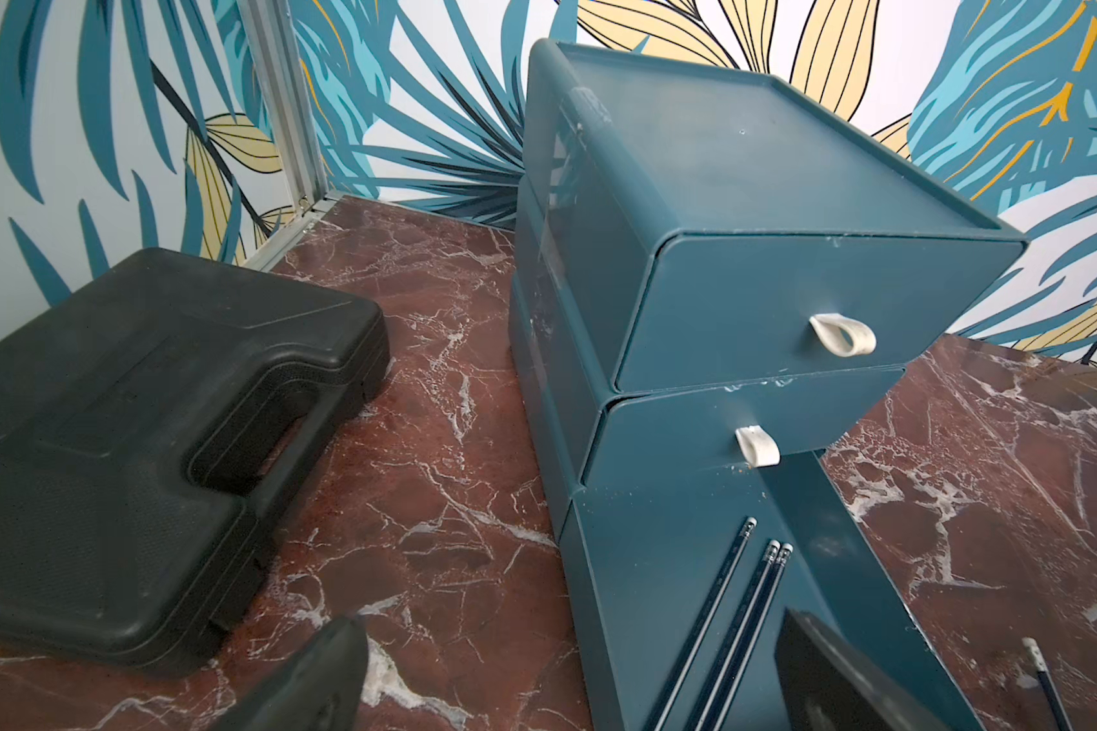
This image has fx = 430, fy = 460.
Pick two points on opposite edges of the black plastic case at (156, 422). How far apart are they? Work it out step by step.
True size: about 25.1 cm
Edge pixels: (100, 661), (195, 258)
Size in the image = sqrt((195 - 100)^2 + (661 - 258)^2) = 414 px
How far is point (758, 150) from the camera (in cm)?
20.6
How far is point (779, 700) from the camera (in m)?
0.26
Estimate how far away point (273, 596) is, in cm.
25.1
